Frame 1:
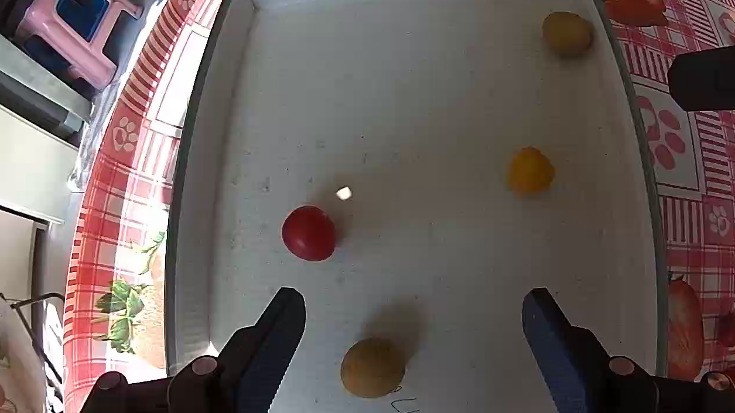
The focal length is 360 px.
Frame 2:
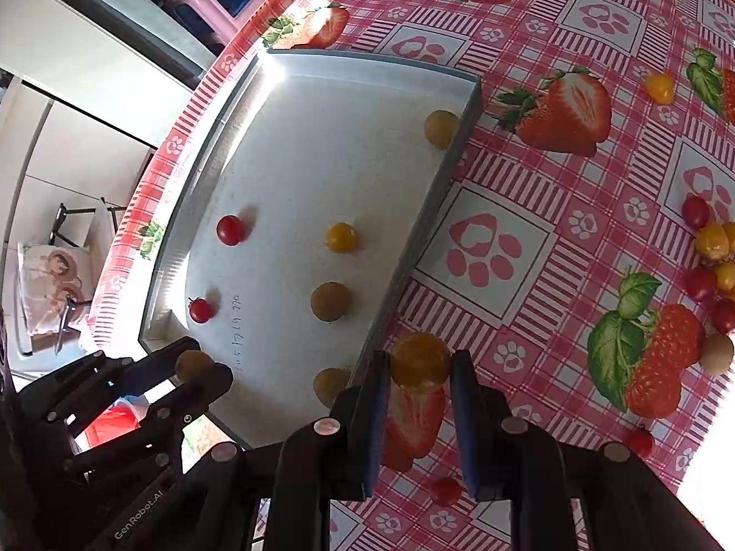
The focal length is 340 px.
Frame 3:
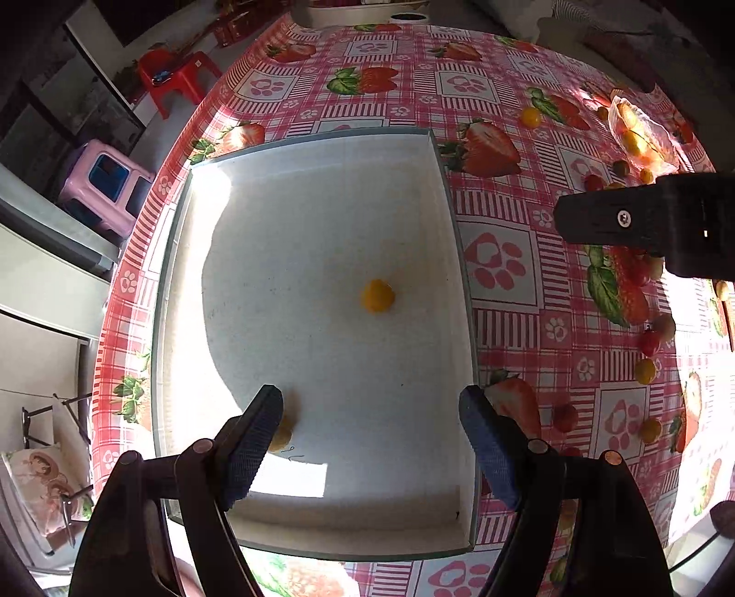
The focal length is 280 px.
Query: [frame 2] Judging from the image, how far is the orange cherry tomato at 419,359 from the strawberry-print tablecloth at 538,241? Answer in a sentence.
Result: Measured point to point, the orange cherry tomato at 419,359 and the strawberry-print tablecloth at 538,241 are 12.5 centimeters apart.
